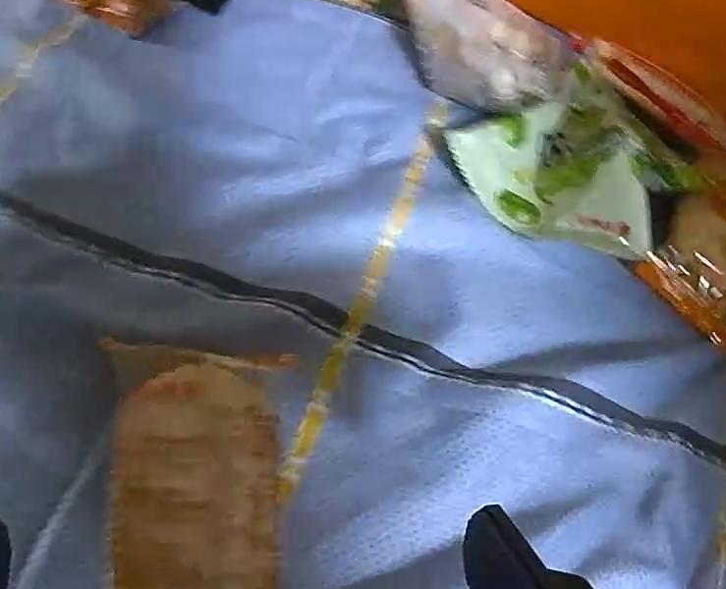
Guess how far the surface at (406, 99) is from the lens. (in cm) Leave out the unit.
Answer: 23.8
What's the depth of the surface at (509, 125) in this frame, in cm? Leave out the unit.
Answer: 23.2
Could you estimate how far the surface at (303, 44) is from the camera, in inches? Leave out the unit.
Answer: 9.5
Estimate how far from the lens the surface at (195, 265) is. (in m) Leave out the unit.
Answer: 0.180
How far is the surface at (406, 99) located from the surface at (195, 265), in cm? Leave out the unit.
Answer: 11.5
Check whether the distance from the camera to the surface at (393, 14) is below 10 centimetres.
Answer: nope
